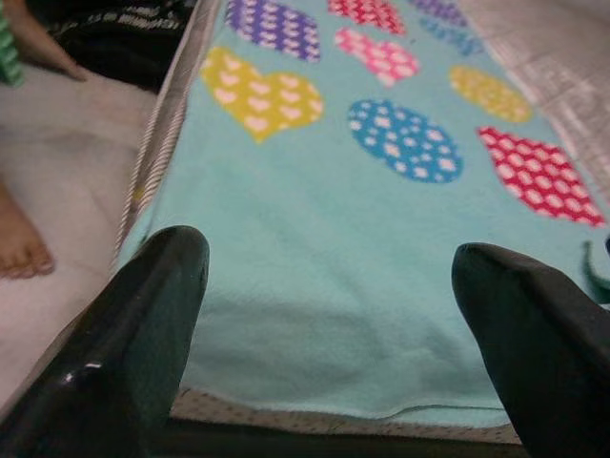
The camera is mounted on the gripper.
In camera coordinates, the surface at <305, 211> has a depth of 11 inches.
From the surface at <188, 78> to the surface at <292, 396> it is 11 inches.
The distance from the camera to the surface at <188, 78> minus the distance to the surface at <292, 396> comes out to 4 inches.
